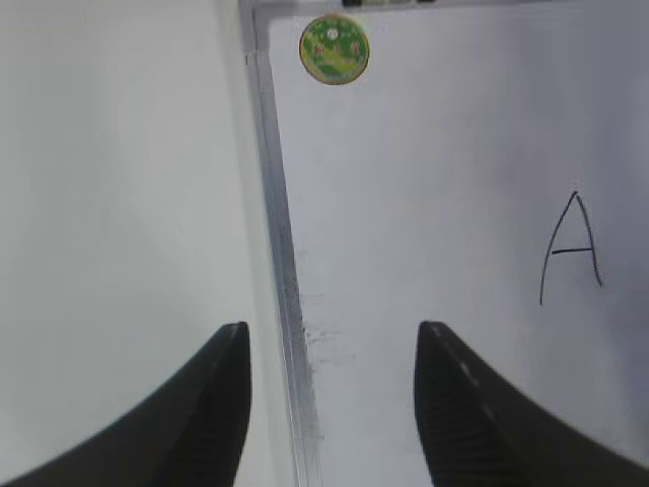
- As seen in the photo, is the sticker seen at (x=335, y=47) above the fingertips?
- Yes.
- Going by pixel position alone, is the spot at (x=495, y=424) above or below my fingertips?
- Below.
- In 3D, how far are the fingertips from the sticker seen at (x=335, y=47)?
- 316 millimetres.
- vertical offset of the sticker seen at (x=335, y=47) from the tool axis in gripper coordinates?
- Up 67 millimetres.
